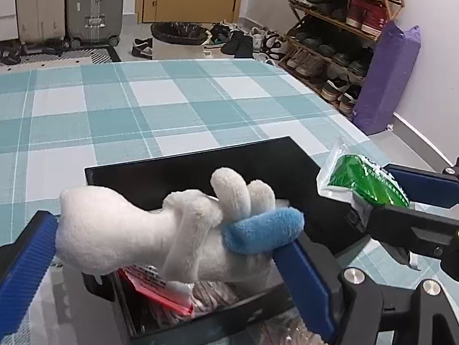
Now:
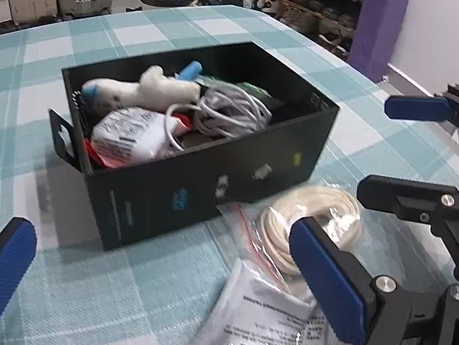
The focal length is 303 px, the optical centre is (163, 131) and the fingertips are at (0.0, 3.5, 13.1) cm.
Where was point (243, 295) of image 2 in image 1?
out of view
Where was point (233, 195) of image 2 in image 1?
[262, 317]
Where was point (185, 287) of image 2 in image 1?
out of view
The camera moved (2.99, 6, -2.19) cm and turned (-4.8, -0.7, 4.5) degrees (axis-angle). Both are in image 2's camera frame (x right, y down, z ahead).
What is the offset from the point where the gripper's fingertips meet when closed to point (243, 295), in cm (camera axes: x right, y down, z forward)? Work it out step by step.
In image 1: out of view, so can't triangulate
Estimated depth: about 14.5 cm
Right of the camera: about 4.4 cm
Down from the camera: about 9.0 cm
From the fingertips = (right, down, depth) - fingertips = (4.4, 9.0, 14.5) - (0.0, 3.5, 13.1) = (4.4, 5.5, 1.4) cm
If I closed now, would that point be between the fingertips? no
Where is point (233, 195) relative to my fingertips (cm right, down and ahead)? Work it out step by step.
In image 1: (262, 317)
Lens distortion: too large to triangulate
Estimated depth: about 19.6 cm
Right of the camera: about 4.6 cm
Down from the camera: about 4.3 cm
From the fingertips = (right, down, depth) - fingertips = (4.6, 4.3, 19.6) - (0.0, 3.5, 13.1) = (4.6, 0.8, 6.5) cm
If I closed now, would that point be between the fingertips? no
